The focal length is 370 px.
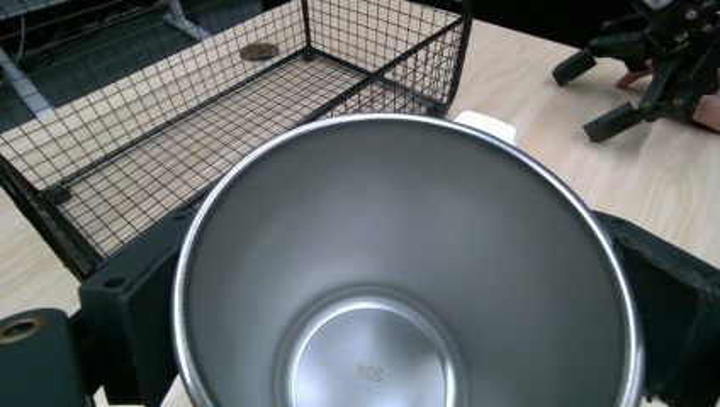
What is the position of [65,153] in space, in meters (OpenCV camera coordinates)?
(-0.273, -0.047, 0.338)

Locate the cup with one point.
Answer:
(406, 272)

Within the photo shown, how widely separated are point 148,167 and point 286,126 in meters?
0.13

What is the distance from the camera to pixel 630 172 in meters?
0.33

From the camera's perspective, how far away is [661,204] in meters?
0.30

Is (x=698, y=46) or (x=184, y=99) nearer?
(x=698, y=46)

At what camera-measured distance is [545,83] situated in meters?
0.42

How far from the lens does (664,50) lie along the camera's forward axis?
0.32 meters

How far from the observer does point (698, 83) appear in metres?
0.29

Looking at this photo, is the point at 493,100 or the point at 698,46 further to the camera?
the point at 493,100

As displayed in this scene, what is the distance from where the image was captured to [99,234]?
27.9 cm

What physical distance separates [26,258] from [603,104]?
1.775 ft

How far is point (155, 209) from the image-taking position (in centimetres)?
29.5

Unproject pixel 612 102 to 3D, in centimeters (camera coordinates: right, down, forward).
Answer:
(27.2, -11.0, 39.5)

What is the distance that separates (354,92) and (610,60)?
40.2 centimetres

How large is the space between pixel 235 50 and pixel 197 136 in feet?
0.59

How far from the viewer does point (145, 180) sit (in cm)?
31.8

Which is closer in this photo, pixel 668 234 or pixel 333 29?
pixel 668 234
